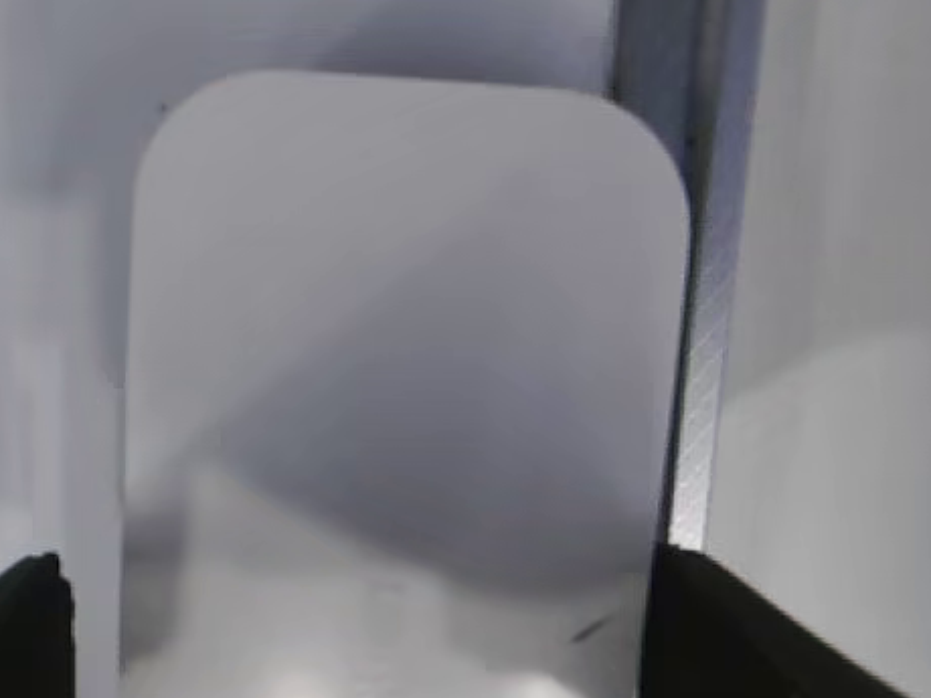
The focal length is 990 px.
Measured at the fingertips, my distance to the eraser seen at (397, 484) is 2 centimetres.
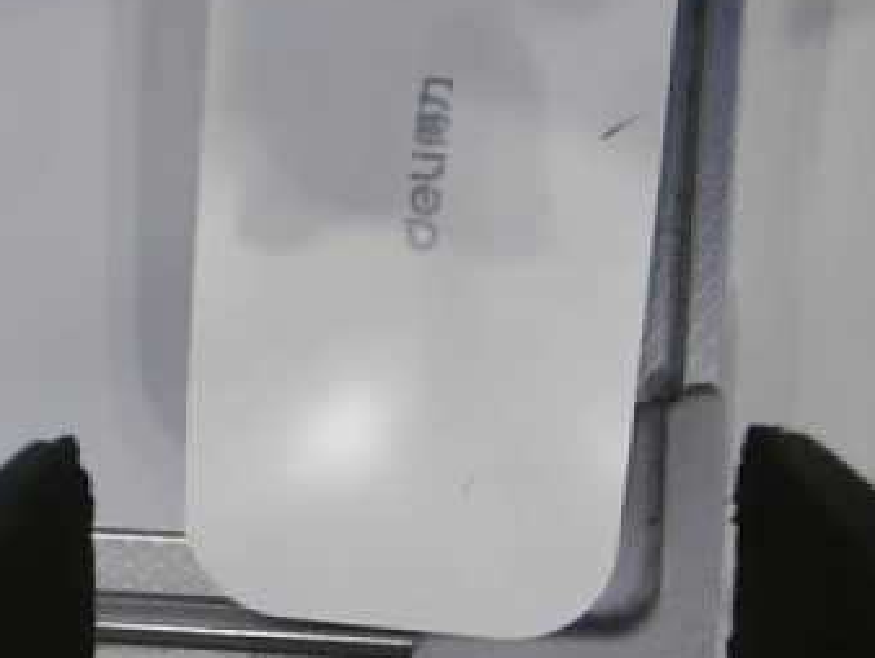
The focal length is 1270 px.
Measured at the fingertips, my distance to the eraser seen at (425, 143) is 6 centimetres.
